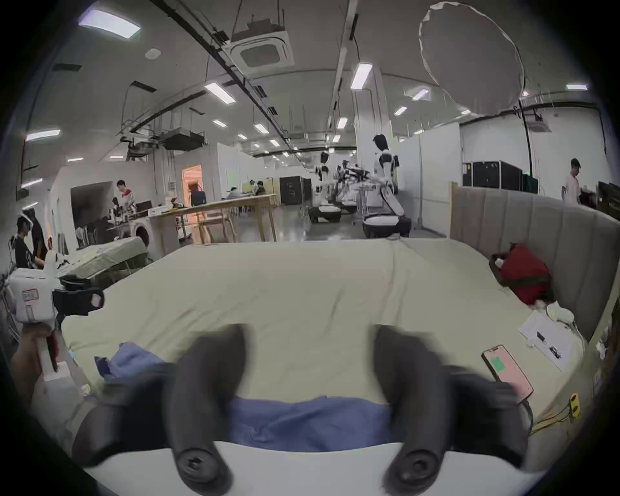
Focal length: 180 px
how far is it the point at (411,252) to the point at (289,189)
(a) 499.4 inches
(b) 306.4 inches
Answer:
b
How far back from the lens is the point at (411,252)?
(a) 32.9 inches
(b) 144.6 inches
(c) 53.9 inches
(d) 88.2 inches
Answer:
a
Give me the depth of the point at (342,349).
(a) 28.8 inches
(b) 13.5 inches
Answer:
b
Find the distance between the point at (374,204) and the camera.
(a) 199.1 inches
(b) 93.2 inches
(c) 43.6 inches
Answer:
a
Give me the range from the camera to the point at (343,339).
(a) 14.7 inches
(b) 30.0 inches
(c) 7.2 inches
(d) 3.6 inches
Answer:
a
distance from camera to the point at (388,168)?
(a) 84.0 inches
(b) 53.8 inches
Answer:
a
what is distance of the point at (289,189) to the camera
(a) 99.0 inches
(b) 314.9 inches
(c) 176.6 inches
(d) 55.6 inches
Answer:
b
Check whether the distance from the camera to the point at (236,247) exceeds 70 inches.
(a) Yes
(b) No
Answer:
b
